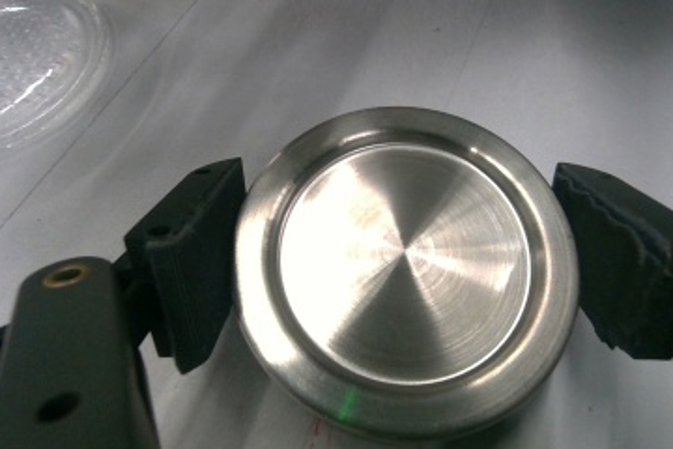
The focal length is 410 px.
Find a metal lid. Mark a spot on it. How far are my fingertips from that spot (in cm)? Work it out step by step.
Where the fingertips would meet: pixel (390, 207), depth ≈ 10.8 cm
Metal lid: pixel (406, 257), depth ≈ 7.8 cm
Forward = object depth - fingertip depth = 7.8 - 10.8 = -3.0 cm
Right of the fingertips ≈ 0.2 cm
Down from the fingertips ≈ 1.1 cm
Straight-line distance = sqrt(forward^2 + right^2 + down^2) = sqrt((-3.0)^2 + 0.2^2 + 1.1^2) = 3.2 cm
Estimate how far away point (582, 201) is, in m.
0.087
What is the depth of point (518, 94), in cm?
12.8
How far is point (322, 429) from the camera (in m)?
0.088
